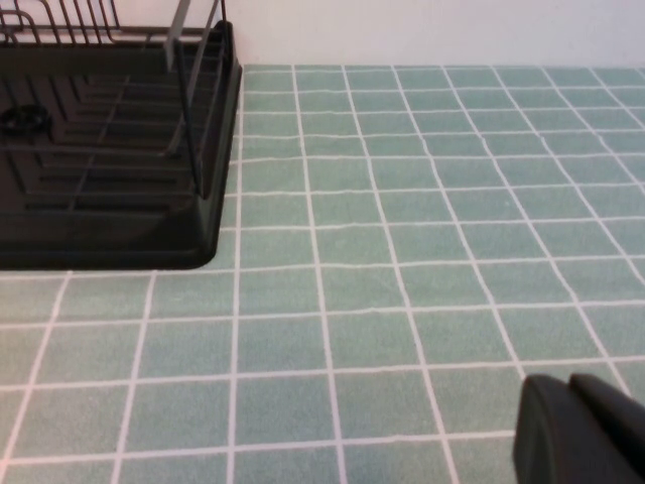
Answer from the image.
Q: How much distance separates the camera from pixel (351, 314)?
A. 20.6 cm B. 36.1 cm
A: B
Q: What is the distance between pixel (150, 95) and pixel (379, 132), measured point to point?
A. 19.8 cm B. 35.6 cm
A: A
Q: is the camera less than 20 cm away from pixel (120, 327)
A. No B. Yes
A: A
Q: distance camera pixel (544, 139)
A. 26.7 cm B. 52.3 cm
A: B
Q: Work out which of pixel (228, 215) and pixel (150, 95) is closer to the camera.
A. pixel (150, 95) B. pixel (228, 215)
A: B
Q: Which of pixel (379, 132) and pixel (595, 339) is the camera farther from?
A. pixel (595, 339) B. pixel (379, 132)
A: B
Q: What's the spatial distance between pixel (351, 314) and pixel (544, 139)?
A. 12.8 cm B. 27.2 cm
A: B
